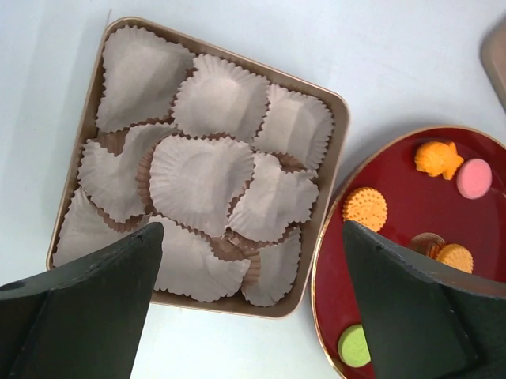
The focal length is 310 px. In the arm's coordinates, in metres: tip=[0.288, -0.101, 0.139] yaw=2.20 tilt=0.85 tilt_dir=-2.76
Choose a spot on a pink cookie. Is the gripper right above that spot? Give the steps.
Pink cookie: at (475, 173)
Where the gripper would land: (216, 204)
Gap right in the picture ~ 0.291 m
Gap up in the picture ~ 0.024 m
Picture right, in the arm's axes = (cos(yaw), sin(yaw)) = (cos(2.20), sin(2.20)) = (-0.589, 0.808)
Picture up, in the arm's axes = (-sin(yaw), cos(yaw)) = (-0.808, -0.589)
Move = gap right * picture right + gap up * picture up = 0.291 * (-0.589, 0.808) + 0.024 * (-0.808, -0.589) = (-0.191, 0.221) m
Goal = tip + move = (0.288, -0.101) + (-0.191, 0.221) = (0.097, 0.120) m
Length of the move = sqrt((-0.191)**2 + 0.221**2) = 0.292 m
Lined up (within 0.02 m)? 0.292 >= 0.02, so no
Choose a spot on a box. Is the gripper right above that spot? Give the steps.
Box: at (236, 304)
Where the gripper would land: (216, 204)
Gap right in the picture ~ 0.013 m
Gap up in the picture ~ -0.080 m
Picture right, in the arm's axes = (cos(yaw), sin(yaw)) = (cos(2.20), sin(2.20)) = (-0.589, 0.808)
Picture up, in the arm's axes = (-sin(yaw), cos(yaw)) = (-0.808, -0.589)
Move = gap right * picture right + gap up * picture up = 0.013 * (-0.589, 0.808) + (-0.080) * (-0.808, -0.589) = (0.057, 0.058) m
Goal = tip + move = (0.288, -0.101) + (0.057, 0.058) = (0.345, -0.043) m
Length of the move = sqrt(0.057**2 + 0.058**2) = 0.081 m
Lined up (within 0.02 m)? 0.081 >= 0.02, so no
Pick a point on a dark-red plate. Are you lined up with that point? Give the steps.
Dark-red plate: at (424, 203)
Where the gripper would land: (216, 204)
Gap right in the picture ~ 0.228 m
Gap up in the picture ~ -0.008 m
Picture right, in the arm's axes = (cos(yaw), sin(yaw)) = (cos(2.20), sin(2.20)) = (-0.589, 0.808)
Picture up, in the arm's axes = (-sin(yaw), cos(yaw)) = (-0.808, -0.589)
Move = gap right * picture right + gap up * picture up = 0.228 * (-0.589, 0.808) + (-0.008) * (-0.808, -0.589) = (-0.128, 0.189) m
Goal = tip + move = (0.288, -0.101) + (-0.128, 0.189) = (0.160, 0.088) m
Length of the move = sqrt((-0.128)**2 + 0.189**2) = 0.228 m
Lined up (within 0.02 m)? 0.228 >= 0.02, so no
